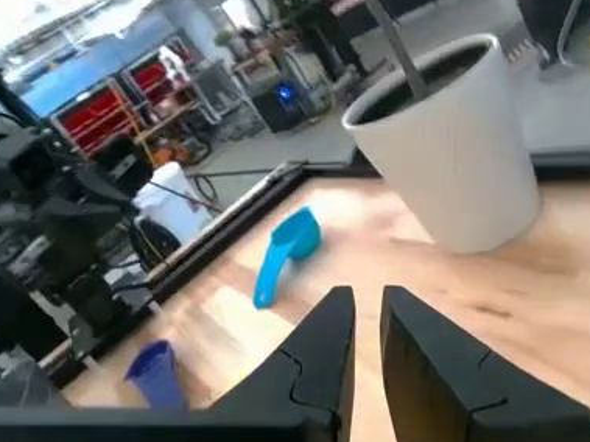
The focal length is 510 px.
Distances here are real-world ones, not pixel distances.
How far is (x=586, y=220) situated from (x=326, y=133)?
4163mm

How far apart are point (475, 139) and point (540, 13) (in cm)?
323.0

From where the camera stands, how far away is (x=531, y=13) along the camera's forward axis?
10.017ft

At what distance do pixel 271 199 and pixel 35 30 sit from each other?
17.723 feet

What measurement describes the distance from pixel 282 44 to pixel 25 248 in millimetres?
4959

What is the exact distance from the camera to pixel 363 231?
565 mm

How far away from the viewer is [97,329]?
28.10 inches

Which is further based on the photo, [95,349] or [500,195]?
[95,349]

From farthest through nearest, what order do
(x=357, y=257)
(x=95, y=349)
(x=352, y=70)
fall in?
(x=352, y=70) > (x=95, y=349) > (x=357, y=257)

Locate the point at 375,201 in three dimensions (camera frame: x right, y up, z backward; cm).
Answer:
(10.0, 2.4, -61.2)

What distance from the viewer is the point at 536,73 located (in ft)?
10.31

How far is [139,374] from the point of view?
1.795 ft

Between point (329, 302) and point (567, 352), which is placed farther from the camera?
point (567, 352)

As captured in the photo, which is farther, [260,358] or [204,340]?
[204,340]

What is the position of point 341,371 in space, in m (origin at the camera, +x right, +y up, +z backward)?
(0.006, -0.021, -0.068)

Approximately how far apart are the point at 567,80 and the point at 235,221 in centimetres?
272.7

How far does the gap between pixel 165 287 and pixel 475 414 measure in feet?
2.37

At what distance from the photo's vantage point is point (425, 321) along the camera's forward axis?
0.277ft

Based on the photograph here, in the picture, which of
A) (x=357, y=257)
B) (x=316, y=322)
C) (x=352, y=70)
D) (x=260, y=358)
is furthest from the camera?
(x=352, y=70)

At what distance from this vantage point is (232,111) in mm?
5747

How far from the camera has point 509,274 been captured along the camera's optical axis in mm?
366

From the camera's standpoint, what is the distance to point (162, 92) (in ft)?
18.25

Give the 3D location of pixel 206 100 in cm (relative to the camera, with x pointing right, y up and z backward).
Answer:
(-98.6, 135.1, -569.4)
